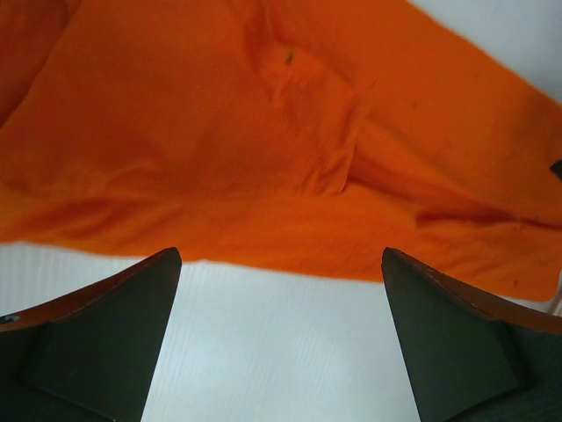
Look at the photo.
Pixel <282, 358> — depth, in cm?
30.6 cm
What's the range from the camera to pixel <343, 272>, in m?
0.290 m
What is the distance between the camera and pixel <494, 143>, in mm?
310 mm
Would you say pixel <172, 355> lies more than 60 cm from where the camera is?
No
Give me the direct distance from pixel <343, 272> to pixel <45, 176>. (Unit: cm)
22.0 cm
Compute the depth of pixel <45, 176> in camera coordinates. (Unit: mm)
173 mm
